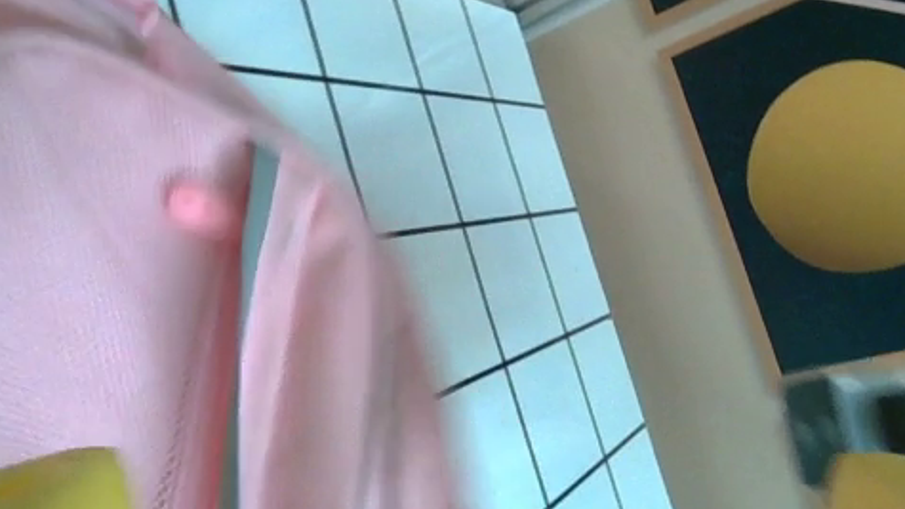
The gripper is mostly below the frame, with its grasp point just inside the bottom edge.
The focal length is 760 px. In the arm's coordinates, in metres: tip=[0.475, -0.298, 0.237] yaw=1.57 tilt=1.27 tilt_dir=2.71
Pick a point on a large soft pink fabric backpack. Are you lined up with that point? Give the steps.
Large soft pink fabric backpack: pixel (109, 258)
Spot straight below the gripper: below the picture
Offset right in the picture ≈ 0.013 m
Offset up in the picture ≈ 0.092 m
Picture right, in the arm's axes = (cos(yaw), sin(yaw)) = (cos(1.57), sin(1.57)) = (0.001, 1.000)
Picture up, in the arm's axes = (-sin(yaw), cos(yaw)) = (-1.000, 0.001)
Move = offset right * picture right + offset up * picture up = 0.013 * (0.001, 1.000) + 0.092 * (-1.000, 0.001) = (-0.092, 0.013) m
New position = tip + move = (0.475, -0.298) + (-0.092, 0.013) = (0.383, -0.285) m
Length of the move = sqrt((-0.092)^2 + 0.013^2) = 0.093 m
Lined up (within 0.02 m)? 0.093 >= 0.02, so no
